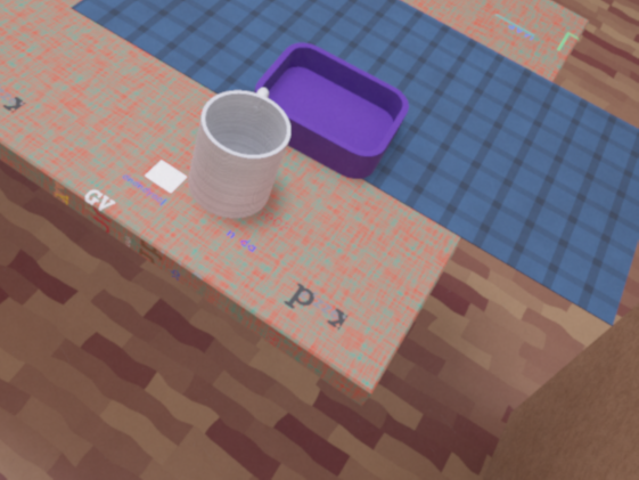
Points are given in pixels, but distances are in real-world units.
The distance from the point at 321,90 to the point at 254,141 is 13 centimeters.
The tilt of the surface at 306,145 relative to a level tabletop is 90 degrees.
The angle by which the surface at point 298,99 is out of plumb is 90 degrees.
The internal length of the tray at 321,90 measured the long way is 13 centimeters.
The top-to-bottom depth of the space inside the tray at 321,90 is 3 centimeters.
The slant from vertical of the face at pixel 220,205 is 0 degrees.
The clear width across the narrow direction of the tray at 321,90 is 10 centimeters.
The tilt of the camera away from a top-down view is 39 degrees.
